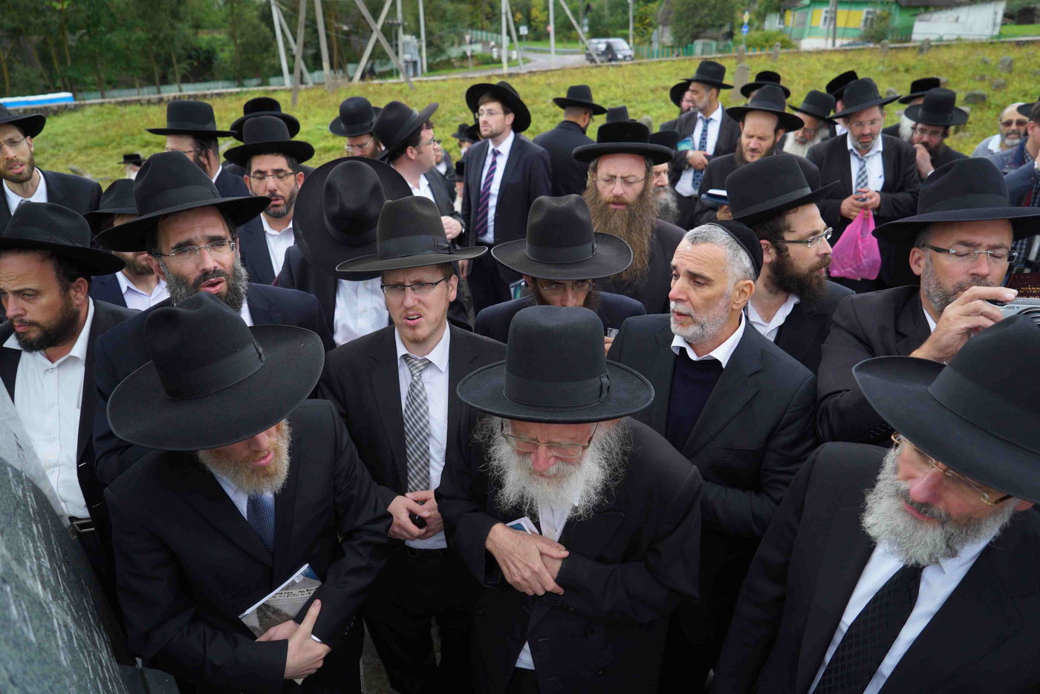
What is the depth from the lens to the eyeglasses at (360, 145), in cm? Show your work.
Edge pixels: (345, 147), (376, 143)
Actual span across the view ≈ 16.5 cm
Span in the image = √((376 - 345)² + (147 - 143)²) = 31 px
Focal length ≈ 690 px
Depth = focal length × actual span / span in the image = 690 × 16.5 / 31 = 367.3 cm
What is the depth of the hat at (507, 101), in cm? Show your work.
Edge pixels: (466, 90), (530, 119)
Actual span across the view ≈ 35.2 cm
Span in the image = √((530 - 466)² + (119 - 90)²) = 70 px
Depth = focal length × actual span / span in the image = 690 × 35.2 / 70 = 347.0 cm
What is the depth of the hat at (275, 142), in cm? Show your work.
Edge pixels: (223, 155), (313, 147)
Actual span across the view ≈ 31.4 cm
Span in the image = √((313 - 223)² + (155 - 147)²) = 90 px
Depth = focal length × actual span / span in the image = 690 × 31.4 / 90 = 240.7 cm
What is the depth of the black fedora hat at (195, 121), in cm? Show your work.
Edge pixels: (147, 130), (233, 134)
Actual span across the view ≈ 36.5 cm
Span in the image = √((233 - 147)² + (134 - 130)²) = 86 px
Depth = focal length × actual span / span in the image = 690 × 36.5 / 86 = 292.8 cm
